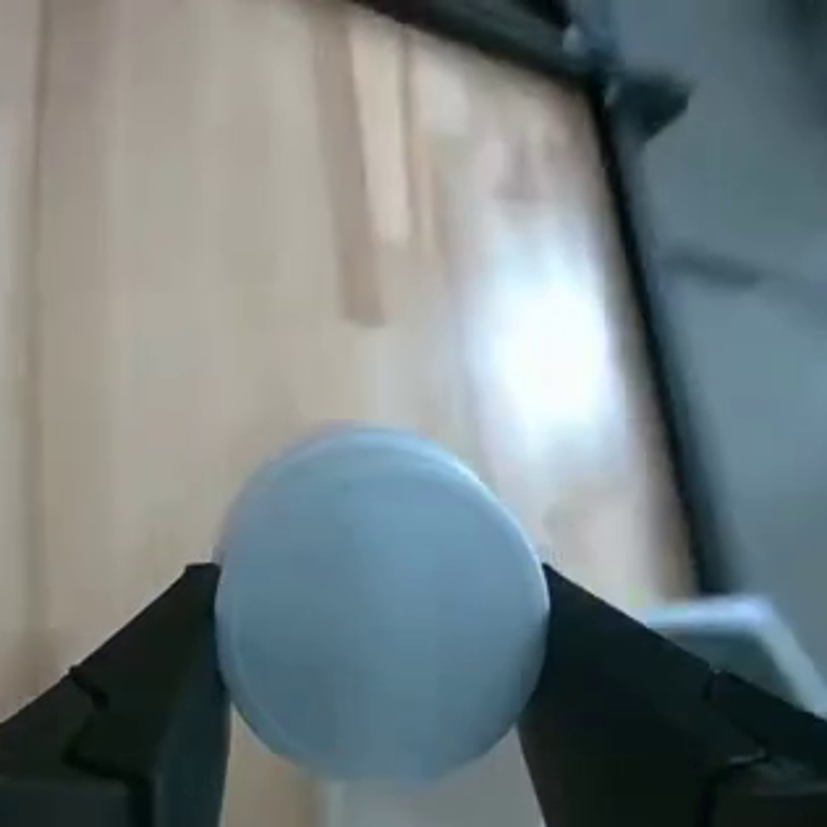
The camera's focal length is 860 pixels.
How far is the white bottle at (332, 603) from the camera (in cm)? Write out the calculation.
Real size ≈ 3.5 cm
Edge pixels: (215, 603), (548, 603)
Size in pixels = 548 - 215 = 333 px
Depth = focal length × real size / size in pixels = 860 × 3.5 / 333 = 9.0 cm
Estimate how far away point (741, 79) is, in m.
2.65
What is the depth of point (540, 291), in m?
0.48
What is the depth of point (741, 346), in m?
2.21
